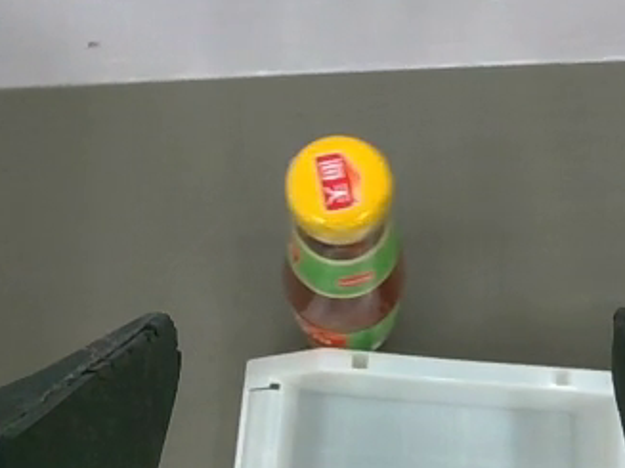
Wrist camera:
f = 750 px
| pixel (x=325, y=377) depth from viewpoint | 338mm. |
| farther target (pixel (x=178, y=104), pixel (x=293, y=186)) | Pixel (x=178, y=104). |
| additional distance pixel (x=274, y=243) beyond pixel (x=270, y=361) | 67mm. |
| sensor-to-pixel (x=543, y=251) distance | 415mm. |
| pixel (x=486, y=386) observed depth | 325mm. |
